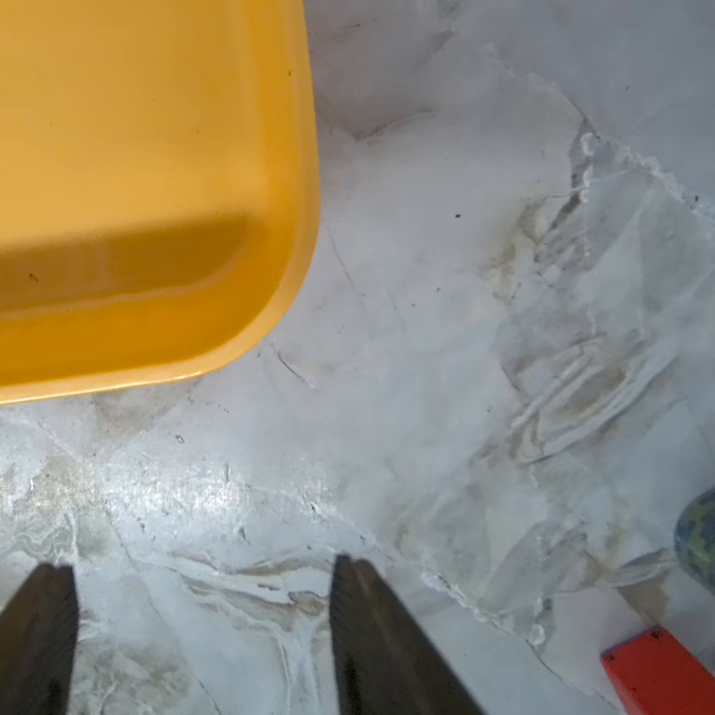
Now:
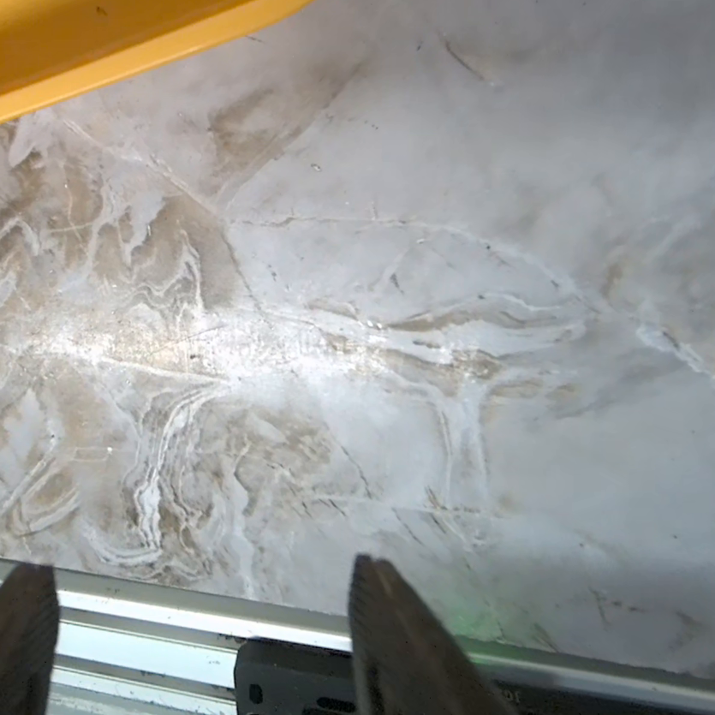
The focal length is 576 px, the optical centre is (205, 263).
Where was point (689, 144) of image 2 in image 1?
[444, 438]
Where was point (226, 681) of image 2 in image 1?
out of view
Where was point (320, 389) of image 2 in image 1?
[181, 628]
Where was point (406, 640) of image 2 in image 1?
on the gripper
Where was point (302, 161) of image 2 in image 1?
[168, 433]
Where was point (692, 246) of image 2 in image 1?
[452, 511]
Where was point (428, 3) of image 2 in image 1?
hidden
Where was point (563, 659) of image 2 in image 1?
out of view
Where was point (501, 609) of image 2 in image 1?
out of view
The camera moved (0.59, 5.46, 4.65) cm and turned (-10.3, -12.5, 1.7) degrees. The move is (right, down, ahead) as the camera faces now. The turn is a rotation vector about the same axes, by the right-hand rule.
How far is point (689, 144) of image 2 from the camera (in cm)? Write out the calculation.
Same point in image 1: (444, 438)
Lens distortion: small, but non-square pixels can throw off triangulation
Depth ≈ 16.8 cm
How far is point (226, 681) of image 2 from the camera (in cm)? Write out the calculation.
Same point in image 1: out of view, so can't triangulate
Depth ≈ 26.9 cm
